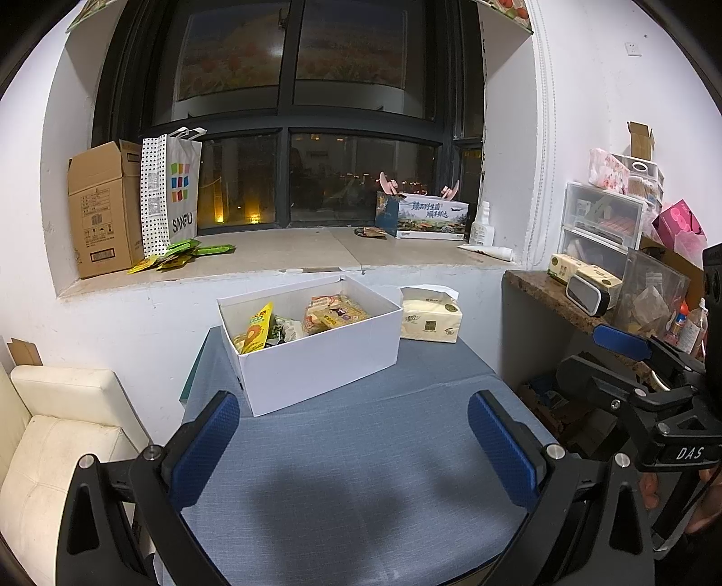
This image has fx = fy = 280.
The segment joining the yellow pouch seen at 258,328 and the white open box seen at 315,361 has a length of 131 mm.
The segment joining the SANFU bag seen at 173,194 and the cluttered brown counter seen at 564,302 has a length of 1189 mm.
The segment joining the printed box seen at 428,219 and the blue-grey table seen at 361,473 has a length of 875 mm.
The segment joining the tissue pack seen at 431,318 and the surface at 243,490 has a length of 466 mm.
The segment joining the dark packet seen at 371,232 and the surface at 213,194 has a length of 660 mm.
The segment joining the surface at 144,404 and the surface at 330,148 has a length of 1148 mm.
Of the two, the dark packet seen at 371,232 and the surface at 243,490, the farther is the dark packet seen at 371,232.
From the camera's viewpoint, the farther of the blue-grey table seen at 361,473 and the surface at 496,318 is the surface at 496,318.
